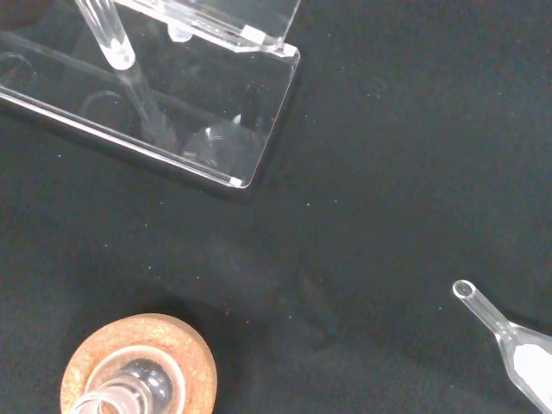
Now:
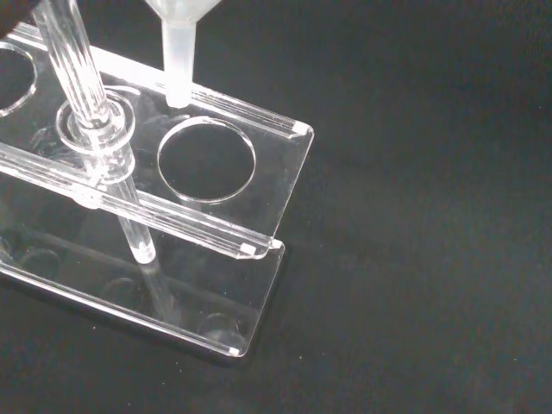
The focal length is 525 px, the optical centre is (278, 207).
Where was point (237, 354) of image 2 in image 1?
[239, 185]
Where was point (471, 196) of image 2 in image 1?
out of view
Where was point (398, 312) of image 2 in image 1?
[436, 142]
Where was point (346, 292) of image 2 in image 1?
[374, 116]
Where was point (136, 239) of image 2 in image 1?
[106, 34]
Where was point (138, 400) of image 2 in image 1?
[124, 232]
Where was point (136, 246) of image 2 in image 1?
[108, 44]
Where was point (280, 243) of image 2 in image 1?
[294, 50]
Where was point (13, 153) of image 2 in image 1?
out of view
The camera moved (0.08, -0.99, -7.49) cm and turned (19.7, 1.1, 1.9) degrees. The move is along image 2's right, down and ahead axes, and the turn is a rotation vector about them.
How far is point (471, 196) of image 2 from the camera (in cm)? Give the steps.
Same point in image 1: out of view, so can't triangulate
Depth by eye ≈ 45.9 cm
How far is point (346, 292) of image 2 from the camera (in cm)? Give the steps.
Same point in image 1: (374, 116)
Lens distortion: small
Without the rotation = (374, 116) rotated by (-19.7, -1.1, -1.9) degrees = (363, 295)
Parallax in x = 363 − 346 = 17 px
Pixels from centre = 363 − 278 = 85 px
Depth = (focal length × move right − pixels from centre × move ahead) ÷ parallax = (525 × 0.08 − 85 × (-7.49)) ÷ 17 = (42 − (-636.65)) ÷ 17 = 678.65 ÷ 17 = 39.9 cm
